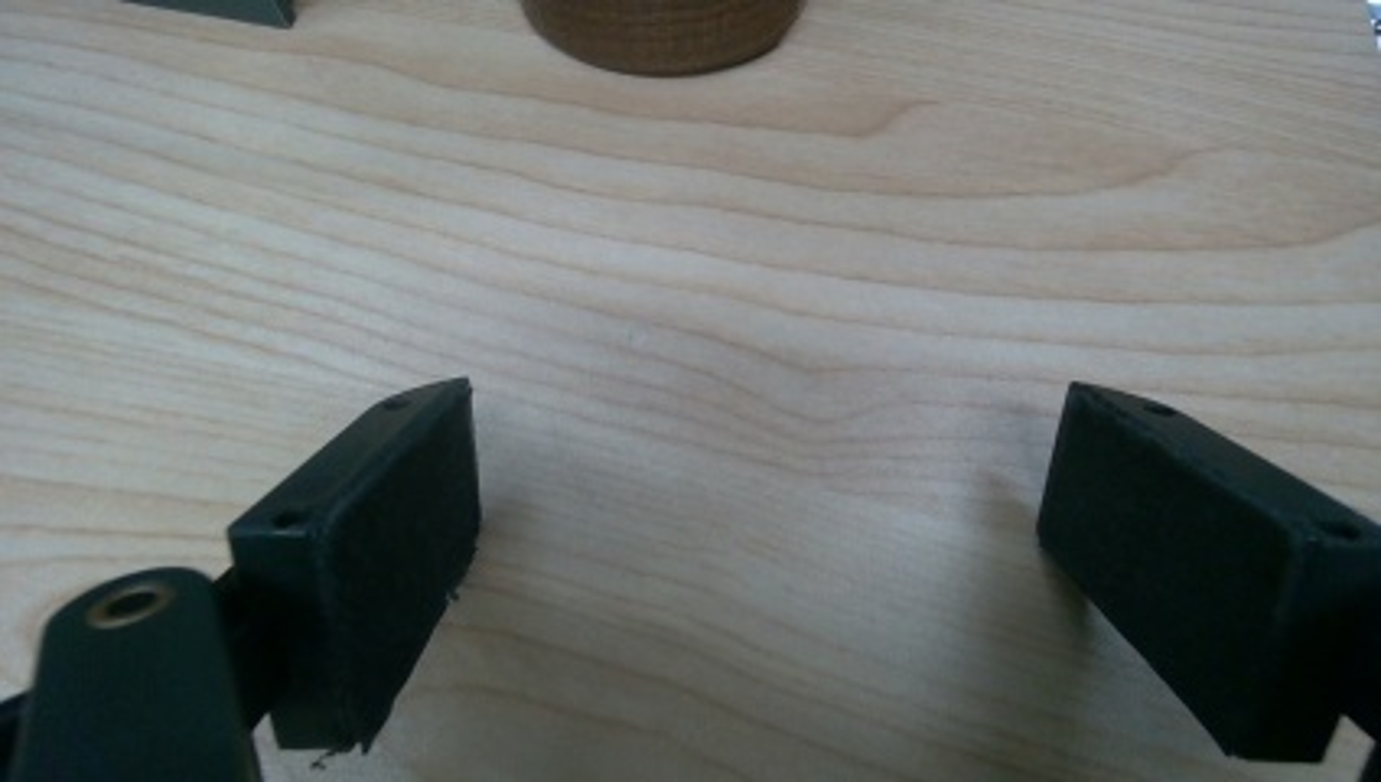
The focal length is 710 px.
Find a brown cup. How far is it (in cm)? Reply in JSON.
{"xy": [636, 37], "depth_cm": 13.7}
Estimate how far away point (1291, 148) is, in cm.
13.4
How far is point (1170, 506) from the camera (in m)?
0.07
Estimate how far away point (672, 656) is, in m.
0.09
